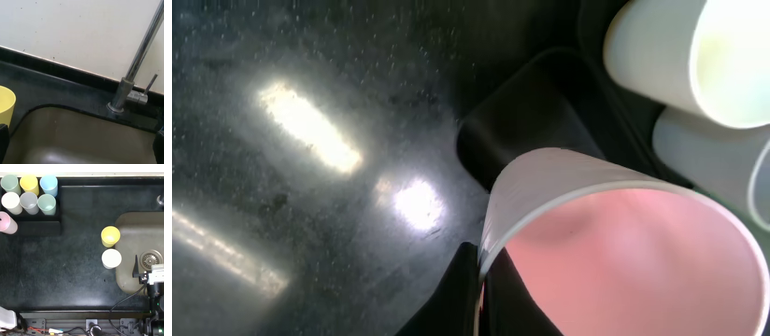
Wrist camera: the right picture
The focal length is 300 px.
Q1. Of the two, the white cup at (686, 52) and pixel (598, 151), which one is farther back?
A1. pixel (598, 151)

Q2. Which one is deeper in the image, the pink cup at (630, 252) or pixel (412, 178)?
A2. pixel (412, 178)

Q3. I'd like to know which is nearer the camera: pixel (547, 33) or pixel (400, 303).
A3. pixel (547, 33)

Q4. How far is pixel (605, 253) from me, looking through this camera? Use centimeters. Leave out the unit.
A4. 14.2

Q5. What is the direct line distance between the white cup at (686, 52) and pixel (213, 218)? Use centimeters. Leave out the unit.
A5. 28.1

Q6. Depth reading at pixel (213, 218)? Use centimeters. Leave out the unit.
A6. 19.6

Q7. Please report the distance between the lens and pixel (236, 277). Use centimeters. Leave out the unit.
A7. 21.0

